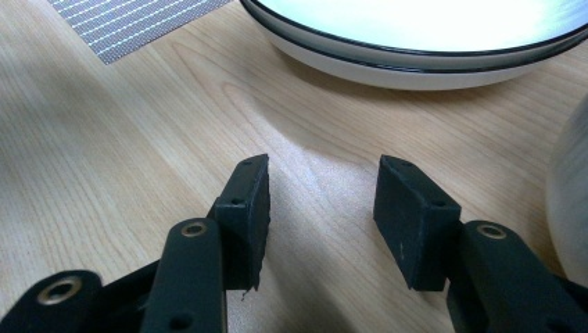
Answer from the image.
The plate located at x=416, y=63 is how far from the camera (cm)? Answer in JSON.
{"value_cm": 10.5}
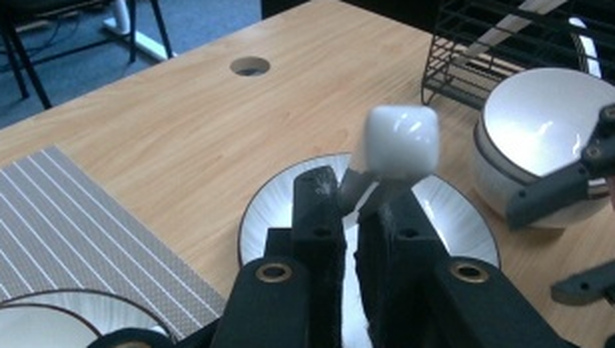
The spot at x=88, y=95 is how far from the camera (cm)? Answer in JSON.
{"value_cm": 48.5}
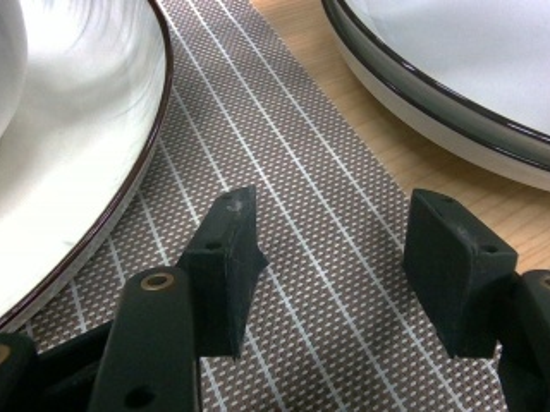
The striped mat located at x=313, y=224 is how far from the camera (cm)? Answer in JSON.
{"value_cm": 11.5}
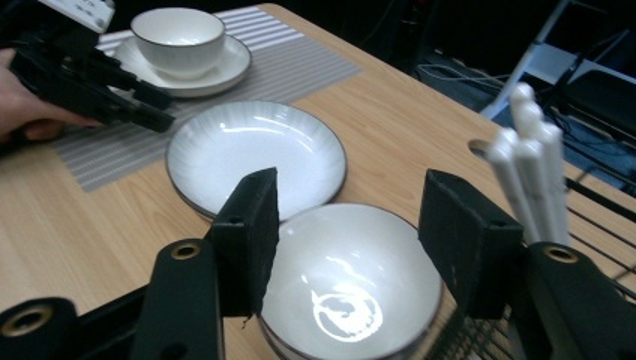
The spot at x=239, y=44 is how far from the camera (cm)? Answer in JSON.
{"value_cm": 50.0}
